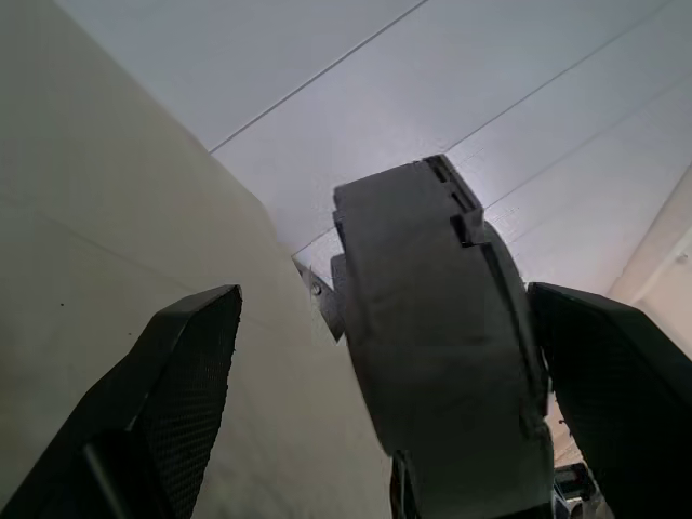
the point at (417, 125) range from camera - 0.79 m.
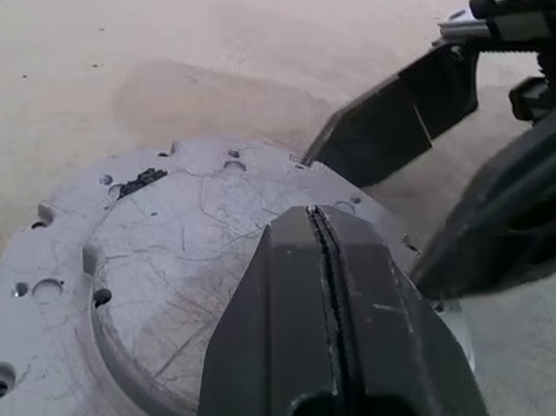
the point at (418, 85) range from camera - 0.17 m.
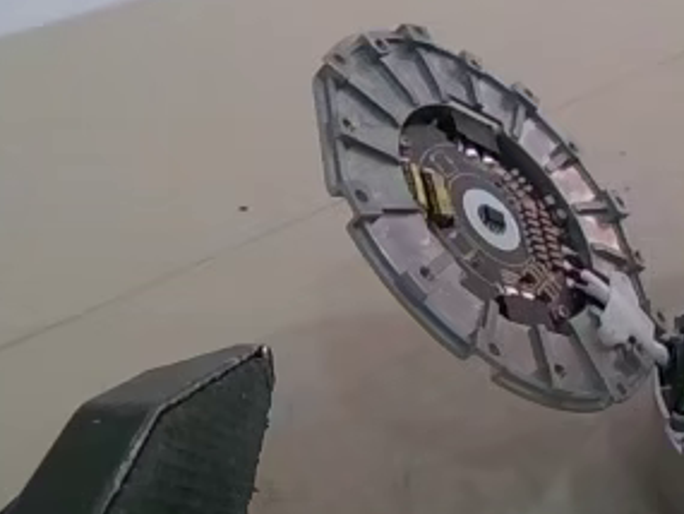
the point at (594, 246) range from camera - 0.18 m.
